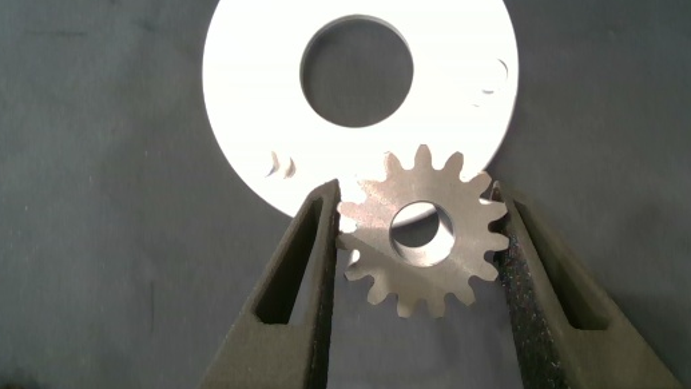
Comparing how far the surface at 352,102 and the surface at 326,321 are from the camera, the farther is the surface at 352,102.
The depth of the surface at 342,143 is 19.3 centimeters.
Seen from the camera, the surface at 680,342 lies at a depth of 18.0 centimeters.
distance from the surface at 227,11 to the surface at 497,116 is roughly 12.8 centimeters
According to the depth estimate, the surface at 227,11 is 19.9 centimeters from the camera.
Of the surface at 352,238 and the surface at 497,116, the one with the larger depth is the surface at 497,116.
